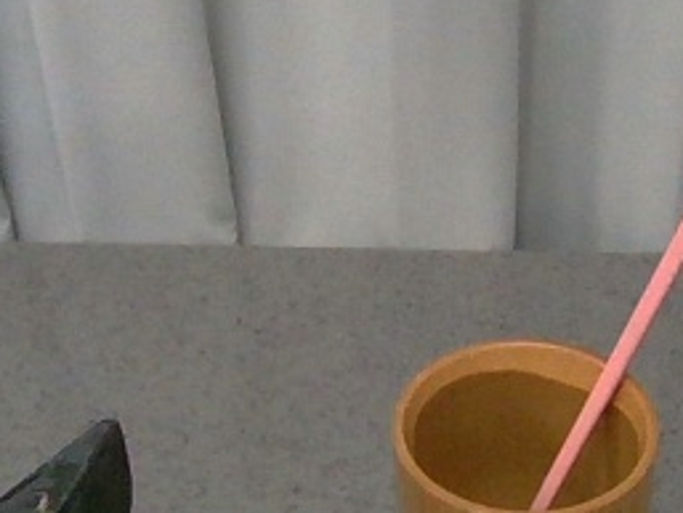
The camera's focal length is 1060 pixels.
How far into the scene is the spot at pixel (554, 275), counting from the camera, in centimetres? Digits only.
61.4
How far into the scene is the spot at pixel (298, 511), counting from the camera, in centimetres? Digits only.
47.6
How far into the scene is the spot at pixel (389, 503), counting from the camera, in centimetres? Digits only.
47.5
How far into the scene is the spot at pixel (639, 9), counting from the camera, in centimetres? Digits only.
57.0
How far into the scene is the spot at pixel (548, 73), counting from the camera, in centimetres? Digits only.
62.0
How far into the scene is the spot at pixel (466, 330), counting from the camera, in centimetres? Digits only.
57.5
